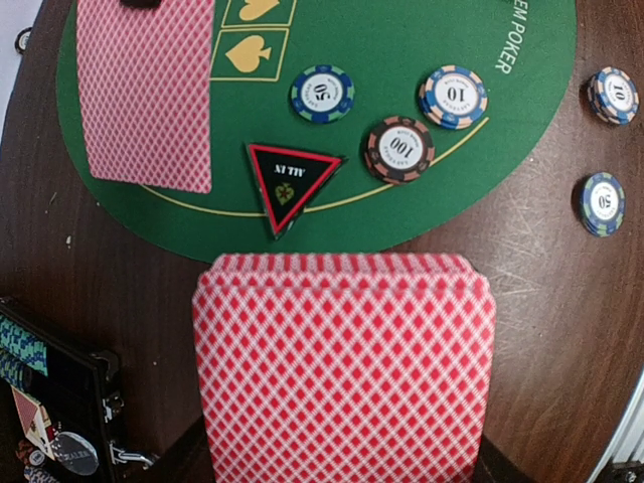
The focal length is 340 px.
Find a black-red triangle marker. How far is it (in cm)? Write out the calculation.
Location: (291, 181)
Endpoints: (284, 233), (295, 150)
Size in pixels = sqrt((295 - 284)**2 + (233 - 150)**2) = 84 px
Actual size ~ 5.2 cm
Depth = focal length * actual size / size in pixels = 340 * 5.2 / 84 = 21.0 cm
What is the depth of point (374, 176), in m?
0.20
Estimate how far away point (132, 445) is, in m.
0.27
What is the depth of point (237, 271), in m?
0.07
